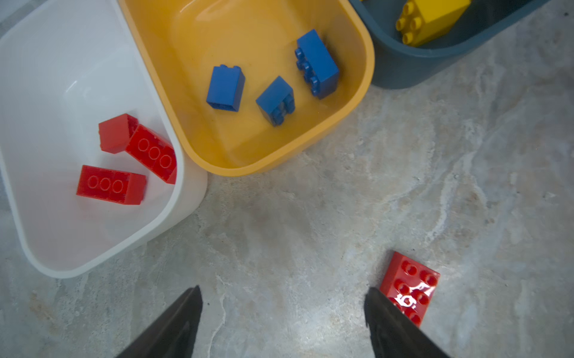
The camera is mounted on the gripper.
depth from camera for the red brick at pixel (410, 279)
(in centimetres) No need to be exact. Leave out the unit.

17

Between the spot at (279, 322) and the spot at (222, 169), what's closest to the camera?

spot at (222, 169)

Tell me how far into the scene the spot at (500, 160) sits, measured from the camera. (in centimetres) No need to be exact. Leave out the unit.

19

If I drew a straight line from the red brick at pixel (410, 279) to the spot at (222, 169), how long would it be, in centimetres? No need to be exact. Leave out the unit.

18

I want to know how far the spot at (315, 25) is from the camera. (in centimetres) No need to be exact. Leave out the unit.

20

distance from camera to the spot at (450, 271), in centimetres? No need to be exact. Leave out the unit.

18

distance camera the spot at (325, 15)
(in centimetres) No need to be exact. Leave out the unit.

18

